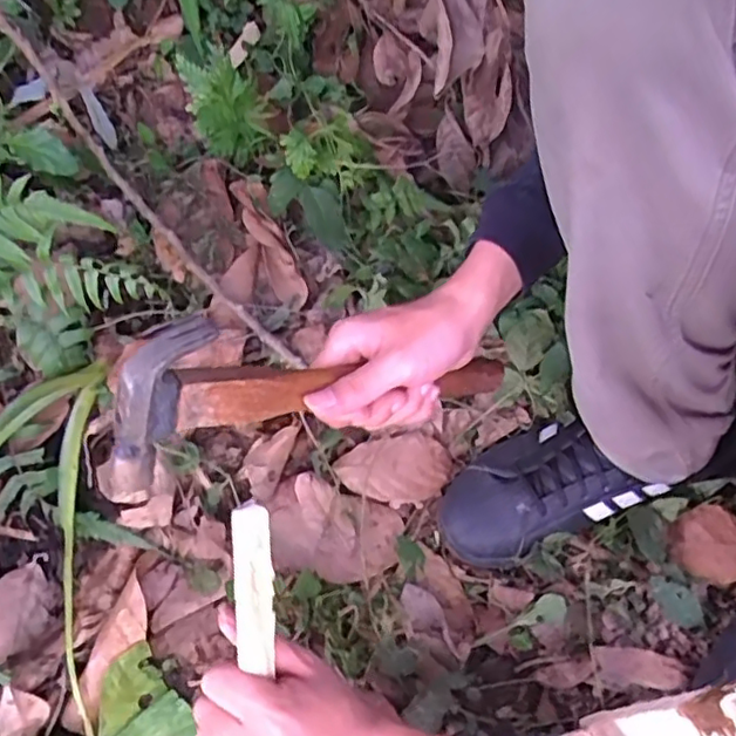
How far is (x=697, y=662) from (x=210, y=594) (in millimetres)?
386

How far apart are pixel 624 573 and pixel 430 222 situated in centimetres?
35.2

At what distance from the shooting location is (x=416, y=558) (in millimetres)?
563

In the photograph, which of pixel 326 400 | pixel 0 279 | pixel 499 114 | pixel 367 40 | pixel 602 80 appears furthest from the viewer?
pixel 367 40

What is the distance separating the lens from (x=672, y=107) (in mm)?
260

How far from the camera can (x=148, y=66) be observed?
69.7 cm

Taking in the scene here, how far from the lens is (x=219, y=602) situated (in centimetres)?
57.1

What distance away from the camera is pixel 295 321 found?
0.644m

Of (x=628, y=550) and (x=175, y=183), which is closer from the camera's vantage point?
(x=628, y=550)

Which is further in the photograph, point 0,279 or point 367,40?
point 367,40

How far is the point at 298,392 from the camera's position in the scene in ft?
1.345

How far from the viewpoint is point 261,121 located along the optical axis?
2.213ft

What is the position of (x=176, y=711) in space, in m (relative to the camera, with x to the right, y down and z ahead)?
(-0.143, 0.258, 0.525)

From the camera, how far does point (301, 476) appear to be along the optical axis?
60.2cm

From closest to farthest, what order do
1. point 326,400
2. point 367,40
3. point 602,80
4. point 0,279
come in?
point 602,80 < point 326,400 < point 0,279 < point 367,40

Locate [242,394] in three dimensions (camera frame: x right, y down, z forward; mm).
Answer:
(-69, 15, 386)

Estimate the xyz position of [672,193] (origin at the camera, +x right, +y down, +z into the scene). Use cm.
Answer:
(12.8, -7.3, 29.5)

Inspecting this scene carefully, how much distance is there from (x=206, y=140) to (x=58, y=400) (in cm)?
26.9

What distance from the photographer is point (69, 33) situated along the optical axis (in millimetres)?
685

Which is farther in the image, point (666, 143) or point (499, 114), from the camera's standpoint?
point (499, 114)

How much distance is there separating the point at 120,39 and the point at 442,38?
13.55 inches

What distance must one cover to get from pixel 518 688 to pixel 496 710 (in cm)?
2.4

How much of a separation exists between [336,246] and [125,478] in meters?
0.361
